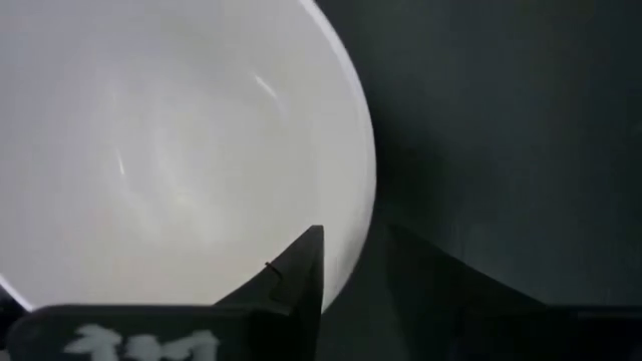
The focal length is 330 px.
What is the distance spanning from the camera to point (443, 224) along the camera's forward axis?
0.706ft

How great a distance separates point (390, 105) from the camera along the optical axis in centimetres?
21.3

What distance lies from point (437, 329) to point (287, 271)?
3.4 cm

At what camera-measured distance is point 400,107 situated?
211mm

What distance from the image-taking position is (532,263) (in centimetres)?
20.6

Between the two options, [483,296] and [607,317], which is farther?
[483,296]

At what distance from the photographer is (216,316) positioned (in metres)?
0.034

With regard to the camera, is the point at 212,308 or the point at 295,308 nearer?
the point at 212,308

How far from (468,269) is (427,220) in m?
0.149

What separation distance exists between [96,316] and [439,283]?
0.193 ft

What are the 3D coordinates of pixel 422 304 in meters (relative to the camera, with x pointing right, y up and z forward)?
(0.023, -0.028, 0.075)

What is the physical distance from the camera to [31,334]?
0.116ft

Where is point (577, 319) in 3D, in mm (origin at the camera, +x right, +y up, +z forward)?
(28, -15, 35)

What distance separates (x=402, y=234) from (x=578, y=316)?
0.061 meters

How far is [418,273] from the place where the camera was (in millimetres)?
76

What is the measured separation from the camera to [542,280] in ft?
0.675

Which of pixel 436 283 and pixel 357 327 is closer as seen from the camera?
pixel 436 283

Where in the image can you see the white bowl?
(150, 150)
